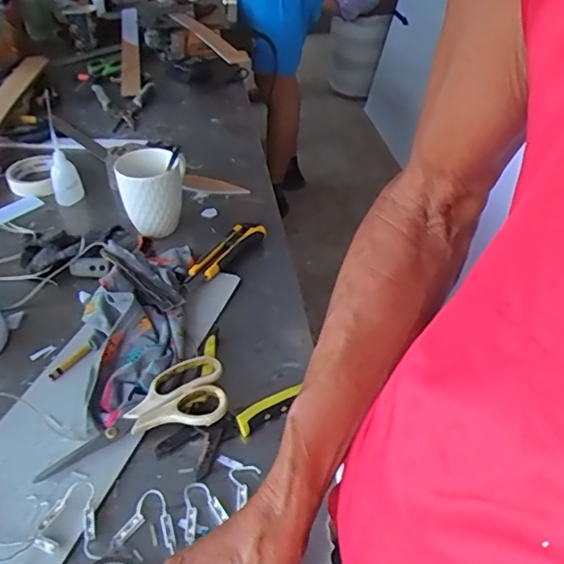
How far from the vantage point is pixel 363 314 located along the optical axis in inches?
15.00

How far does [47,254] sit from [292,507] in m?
0.49

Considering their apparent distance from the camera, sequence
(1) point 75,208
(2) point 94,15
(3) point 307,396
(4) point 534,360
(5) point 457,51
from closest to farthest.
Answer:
1. (4) point 534,360
2. (5) point 457,51
3. (3) point 307,396
4. (1) point 75,208
5. (2) point 94,15

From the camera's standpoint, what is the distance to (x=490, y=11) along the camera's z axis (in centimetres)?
26.3

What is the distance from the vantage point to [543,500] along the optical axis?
0.20 meters

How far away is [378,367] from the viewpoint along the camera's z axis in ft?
1.25

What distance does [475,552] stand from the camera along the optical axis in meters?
0.22

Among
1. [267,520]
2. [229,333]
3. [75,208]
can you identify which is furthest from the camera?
[75,208]

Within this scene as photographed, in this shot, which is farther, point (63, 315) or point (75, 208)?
point (75, 208)

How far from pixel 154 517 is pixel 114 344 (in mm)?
187

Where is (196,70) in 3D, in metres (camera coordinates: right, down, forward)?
(-0.189, -0.468, 1.222)

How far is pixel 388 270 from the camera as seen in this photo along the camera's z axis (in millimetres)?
387

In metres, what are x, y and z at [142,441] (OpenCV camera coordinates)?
(-0.128, 0.147, 0.509)

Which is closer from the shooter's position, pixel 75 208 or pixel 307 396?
pixel 307 396

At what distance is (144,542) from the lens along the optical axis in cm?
44.6

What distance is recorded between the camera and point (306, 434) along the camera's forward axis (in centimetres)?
36.0

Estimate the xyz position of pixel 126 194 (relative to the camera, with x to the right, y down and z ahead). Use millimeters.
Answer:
(-199, -112, 707)

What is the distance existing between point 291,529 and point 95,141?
84.1 cm

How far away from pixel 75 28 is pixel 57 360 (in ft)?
3.51

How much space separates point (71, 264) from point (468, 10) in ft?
1.80

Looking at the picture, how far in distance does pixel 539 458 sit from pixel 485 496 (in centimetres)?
2.7

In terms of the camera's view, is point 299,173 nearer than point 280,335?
No

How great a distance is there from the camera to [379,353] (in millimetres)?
382
